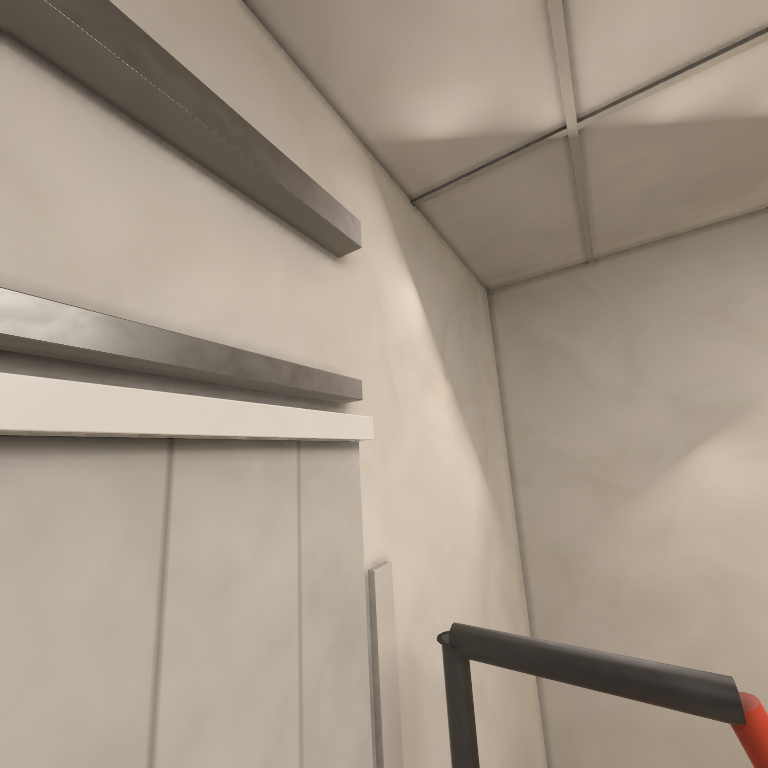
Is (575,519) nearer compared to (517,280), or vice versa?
(575,519)

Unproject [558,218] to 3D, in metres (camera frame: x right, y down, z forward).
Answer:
(0.806, -0.765, 1.656)

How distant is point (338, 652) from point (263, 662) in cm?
17.3

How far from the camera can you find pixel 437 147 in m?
1.237

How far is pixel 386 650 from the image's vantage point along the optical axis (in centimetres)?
84.7

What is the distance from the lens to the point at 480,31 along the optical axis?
0.905 m

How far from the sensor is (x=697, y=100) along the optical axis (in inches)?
44.22

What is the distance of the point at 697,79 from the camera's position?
105.8 cm

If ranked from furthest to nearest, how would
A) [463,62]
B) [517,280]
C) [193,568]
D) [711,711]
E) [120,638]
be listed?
[517,280] → [463,62] → [711,711] → [193,568] → [120,638]

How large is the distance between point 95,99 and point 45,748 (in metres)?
0.775

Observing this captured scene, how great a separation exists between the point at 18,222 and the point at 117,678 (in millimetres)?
525

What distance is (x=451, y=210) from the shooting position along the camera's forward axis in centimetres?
155.9

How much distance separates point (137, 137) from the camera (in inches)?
22.17

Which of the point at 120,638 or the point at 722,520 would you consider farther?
the point at 722,520

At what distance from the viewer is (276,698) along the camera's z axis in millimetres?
521

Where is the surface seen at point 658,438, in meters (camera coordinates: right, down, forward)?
(1.347, 0.267, 1.758)

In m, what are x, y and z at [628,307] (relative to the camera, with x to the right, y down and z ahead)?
(1.300, -0.407, 1.906)

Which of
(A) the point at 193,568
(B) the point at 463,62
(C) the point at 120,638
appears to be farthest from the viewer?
(B) the point at 463,62

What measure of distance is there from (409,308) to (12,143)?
102.8cm

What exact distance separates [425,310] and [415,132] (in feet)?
1.945

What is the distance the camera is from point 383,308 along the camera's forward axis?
1143 millimetres

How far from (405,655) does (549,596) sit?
1.340m

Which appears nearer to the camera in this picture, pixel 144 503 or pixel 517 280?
pixel 144 503
